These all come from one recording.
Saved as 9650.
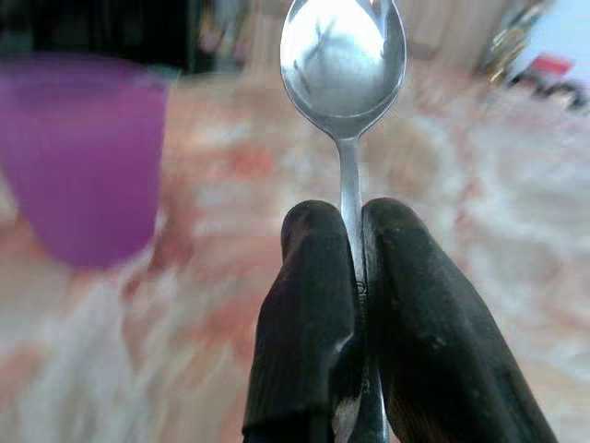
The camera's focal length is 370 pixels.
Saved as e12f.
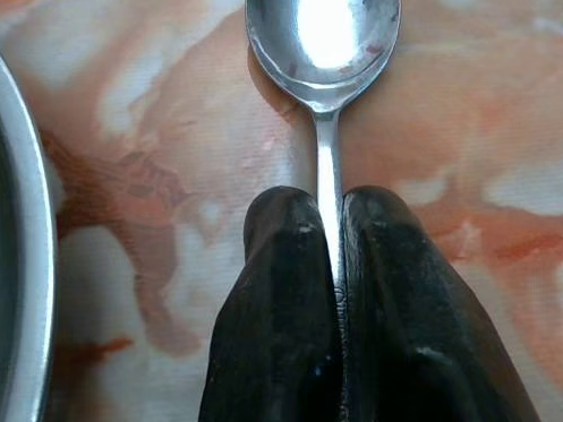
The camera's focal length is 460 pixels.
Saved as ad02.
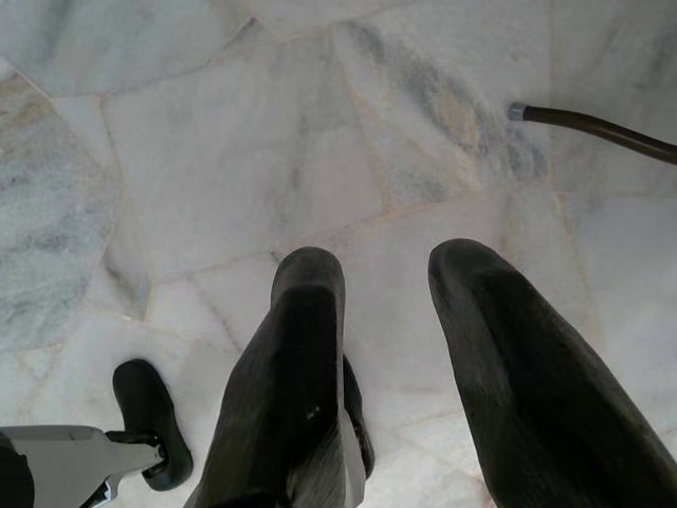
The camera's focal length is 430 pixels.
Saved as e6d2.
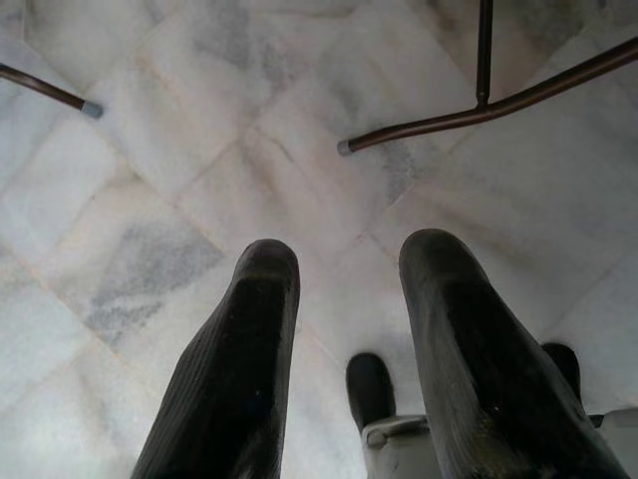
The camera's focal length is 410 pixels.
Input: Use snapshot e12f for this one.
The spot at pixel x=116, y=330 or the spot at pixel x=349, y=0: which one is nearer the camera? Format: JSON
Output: {"answer": "spot at pixel x=116, y=330"}
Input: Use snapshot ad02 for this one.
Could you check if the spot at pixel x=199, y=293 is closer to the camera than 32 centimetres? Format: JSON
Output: {"answer": false}
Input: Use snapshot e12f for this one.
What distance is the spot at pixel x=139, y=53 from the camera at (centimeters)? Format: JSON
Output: {"answer_cm": 12.0}
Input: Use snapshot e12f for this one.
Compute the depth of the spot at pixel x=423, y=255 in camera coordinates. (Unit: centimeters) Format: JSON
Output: {"answer_cm": 7.2}
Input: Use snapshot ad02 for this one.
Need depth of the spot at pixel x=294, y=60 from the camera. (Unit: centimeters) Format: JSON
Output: {"answer_cm": 66.7}
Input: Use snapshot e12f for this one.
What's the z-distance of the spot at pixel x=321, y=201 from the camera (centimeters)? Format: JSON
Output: {"answer_cm": 11.1}
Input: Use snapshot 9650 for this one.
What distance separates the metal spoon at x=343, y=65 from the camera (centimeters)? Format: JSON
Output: {"answer_cm": 11.6}
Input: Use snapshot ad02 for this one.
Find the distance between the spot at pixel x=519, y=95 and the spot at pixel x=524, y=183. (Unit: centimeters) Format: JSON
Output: {"answer_cm": 14.0}
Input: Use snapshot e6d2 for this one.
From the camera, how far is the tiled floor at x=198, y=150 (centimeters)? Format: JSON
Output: {"answer_cm": 72.4}
